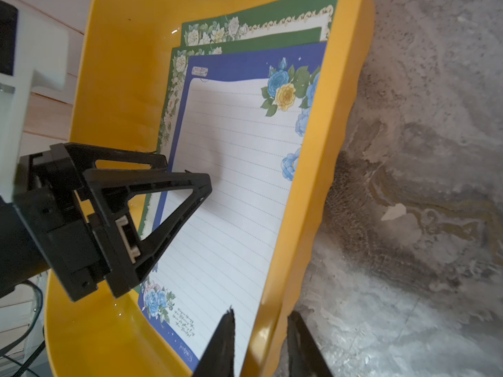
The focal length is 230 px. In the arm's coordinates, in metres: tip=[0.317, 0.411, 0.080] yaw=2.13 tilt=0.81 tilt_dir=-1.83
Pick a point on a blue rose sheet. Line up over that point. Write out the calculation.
Blue rose sheet: pixel (249, 93)
Going straight down, the gripper lands at: (264, 326)
Offset right in the image ≈ -0.051 m
Offset up in the image ≈ 0.130 m
Image right, in the arm's axes = (cos(yaw), sin(yaw)) = (cos(2.13), sin(2.13)) = (-0.531, 0.848)
Image up, in the arm's axes = (-sin(yaw), cos(yaw)) = (-0.848, -0.531)
Move = offset right · image right + offset up · image up = -0.051 · (-0.531, 0.848) + 0.130 · (-0.848, -0.531) = (-0.083, -0.112) m
New position = tip + move = (0.317, 0.411) + (-0.083, -0.112) = (0.234, 0.299) m
Length of the move = √((-0.083)² + (-0.112)²) = 0.139 m
Lined up already (within 0.02 m)? 0.139 ≥ 0.02, so no
